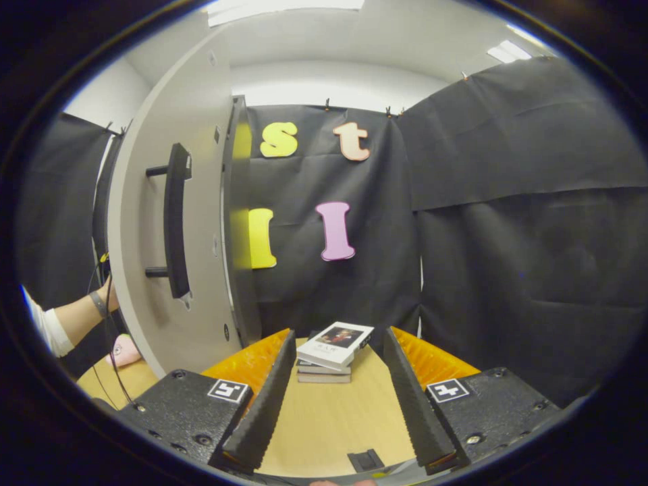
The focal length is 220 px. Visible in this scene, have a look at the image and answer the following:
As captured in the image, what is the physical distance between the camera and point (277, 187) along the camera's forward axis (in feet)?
3.102

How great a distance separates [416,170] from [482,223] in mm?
438

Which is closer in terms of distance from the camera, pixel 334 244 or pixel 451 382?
pixel 451 382

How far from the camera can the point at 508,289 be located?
0.490 m

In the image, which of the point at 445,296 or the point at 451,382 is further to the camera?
the point at 445,296

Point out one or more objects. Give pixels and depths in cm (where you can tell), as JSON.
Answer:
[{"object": "cabinet door", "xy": [195, 202], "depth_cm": 28.2}, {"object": "wooden table", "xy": [323, 418]}]

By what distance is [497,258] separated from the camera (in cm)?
53.6

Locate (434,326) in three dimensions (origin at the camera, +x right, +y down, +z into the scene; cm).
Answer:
(48.9, 42.3, 81.0)

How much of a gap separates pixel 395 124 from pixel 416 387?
1269mm

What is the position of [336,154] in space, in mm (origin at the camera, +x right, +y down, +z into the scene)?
(54, -483, 966)

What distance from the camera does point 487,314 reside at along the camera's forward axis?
56.1 cm

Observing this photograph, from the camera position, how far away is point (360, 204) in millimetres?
943

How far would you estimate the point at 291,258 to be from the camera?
932 millimetres

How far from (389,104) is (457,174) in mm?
792

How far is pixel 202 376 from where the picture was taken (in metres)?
0.069

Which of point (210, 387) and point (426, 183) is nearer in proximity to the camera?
point (210, 387)

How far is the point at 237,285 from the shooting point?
0.446 m

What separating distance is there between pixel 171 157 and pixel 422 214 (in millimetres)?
936
